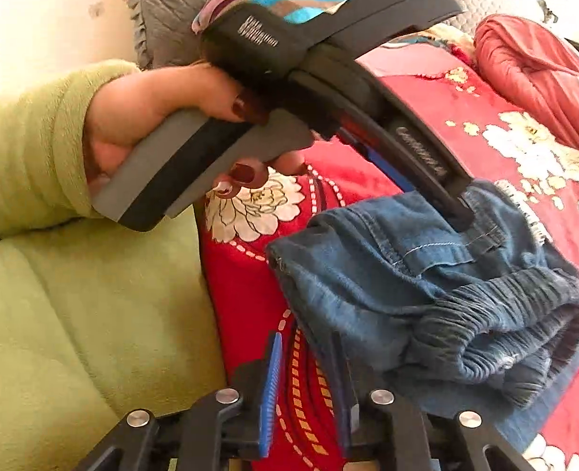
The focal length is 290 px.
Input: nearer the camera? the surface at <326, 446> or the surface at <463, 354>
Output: The surface at <463, 354>.
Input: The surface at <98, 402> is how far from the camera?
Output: 11.1 cm.
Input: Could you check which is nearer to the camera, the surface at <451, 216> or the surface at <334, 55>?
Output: The surface at <334, 55>.
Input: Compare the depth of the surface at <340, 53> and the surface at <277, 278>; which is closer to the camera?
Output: The surface at <340, 53>.
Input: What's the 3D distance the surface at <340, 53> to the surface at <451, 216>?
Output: 8.1 cm.
